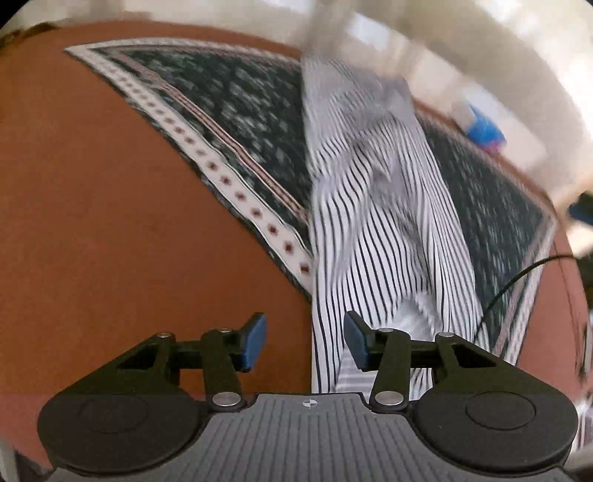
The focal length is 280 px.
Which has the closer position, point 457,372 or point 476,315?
point 457,372

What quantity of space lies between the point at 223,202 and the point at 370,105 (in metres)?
0.270

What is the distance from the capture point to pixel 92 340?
131mm

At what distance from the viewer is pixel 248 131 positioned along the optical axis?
26.0 centimetres

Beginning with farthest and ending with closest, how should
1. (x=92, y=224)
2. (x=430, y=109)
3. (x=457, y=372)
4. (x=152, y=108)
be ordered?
(x=430, y=109) → (x=152, y=108) → (x=92, y=224) → (x=457, y=372)

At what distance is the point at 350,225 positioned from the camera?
0.788 feet

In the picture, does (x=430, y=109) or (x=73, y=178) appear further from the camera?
(x=430, y=109)

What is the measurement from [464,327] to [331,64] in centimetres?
43.0

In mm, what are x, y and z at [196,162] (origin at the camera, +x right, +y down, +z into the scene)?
(-95, -77, 221)

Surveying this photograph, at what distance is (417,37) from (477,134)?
0.253 metres

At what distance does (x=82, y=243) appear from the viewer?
0.153 m

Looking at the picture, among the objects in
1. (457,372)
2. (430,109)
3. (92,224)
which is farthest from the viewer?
(430,109)

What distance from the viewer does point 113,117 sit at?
0.682 ft

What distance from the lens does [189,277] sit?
17.7 centimetres

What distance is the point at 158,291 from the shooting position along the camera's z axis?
0.538ft

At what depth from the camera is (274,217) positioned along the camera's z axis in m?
0.225

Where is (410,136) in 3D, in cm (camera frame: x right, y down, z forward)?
(15.8, -16.9, 36.8)

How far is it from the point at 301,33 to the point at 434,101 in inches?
13.26

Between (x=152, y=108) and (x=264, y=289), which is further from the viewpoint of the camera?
(x=152, y=108)

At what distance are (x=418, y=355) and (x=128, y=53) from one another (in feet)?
1.559

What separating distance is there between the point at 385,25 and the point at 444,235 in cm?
43.1

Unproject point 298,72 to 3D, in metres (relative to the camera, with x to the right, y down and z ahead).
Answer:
(-0.010, -0.271, 0.359)

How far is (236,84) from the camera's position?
0.293 m
